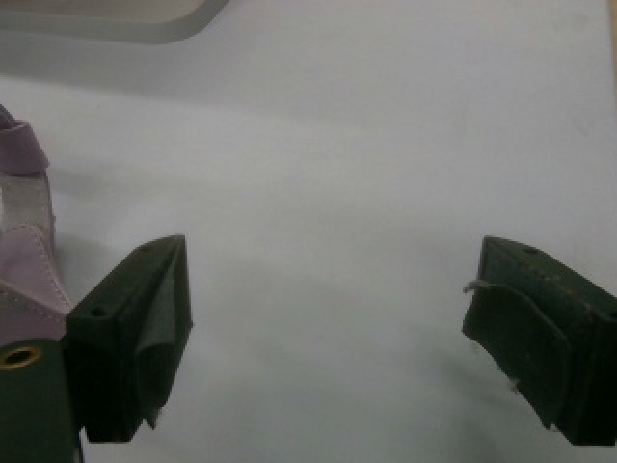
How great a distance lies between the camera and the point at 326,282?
13.7cm

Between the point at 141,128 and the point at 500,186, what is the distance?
0.513 feet

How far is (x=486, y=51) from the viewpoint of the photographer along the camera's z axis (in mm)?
211

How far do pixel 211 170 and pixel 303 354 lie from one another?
8.8 cm

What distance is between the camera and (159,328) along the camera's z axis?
7.7 cm

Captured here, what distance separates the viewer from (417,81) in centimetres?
19.9

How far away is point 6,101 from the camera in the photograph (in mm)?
216

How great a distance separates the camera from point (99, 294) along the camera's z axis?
2.70 inches

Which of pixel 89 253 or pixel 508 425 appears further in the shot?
pixel 89 253

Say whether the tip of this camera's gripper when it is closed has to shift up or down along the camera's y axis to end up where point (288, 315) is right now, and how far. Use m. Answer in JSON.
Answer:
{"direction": "down", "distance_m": 0.020}

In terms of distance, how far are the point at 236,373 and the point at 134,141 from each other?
121 mm

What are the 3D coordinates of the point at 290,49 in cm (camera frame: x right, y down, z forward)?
(-1.0, -9.8, 22.6)

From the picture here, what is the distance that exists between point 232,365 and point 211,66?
164 millimetres

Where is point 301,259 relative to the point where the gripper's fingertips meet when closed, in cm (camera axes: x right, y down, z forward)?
(-0.7, 0.3, 3.0)

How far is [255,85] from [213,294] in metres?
0.117

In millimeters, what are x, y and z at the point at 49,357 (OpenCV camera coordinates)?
(-37, 18, 59)

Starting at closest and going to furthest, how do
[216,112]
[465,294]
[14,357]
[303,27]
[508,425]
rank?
[14,357], [508,425], [465,294], [216,112], [303,27]

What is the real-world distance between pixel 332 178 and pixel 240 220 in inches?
1.57

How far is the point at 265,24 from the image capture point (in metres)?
0.244

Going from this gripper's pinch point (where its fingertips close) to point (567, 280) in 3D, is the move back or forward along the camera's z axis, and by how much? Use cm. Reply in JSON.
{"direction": "back", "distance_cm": 3.9}

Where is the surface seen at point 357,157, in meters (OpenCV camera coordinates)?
(0.020, -0.030, 0.171)

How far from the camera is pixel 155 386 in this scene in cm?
7.5

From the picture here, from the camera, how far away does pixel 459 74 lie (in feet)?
0.657

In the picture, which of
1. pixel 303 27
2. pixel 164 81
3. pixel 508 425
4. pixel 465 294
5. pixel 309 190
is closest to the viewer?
pixel 508 425

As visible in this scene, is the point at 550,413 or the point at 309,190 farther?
the point at 309,190

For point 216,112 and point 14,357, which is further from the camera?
point 216,112

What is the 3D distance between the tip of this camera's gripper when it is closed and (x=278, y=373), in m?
0.037
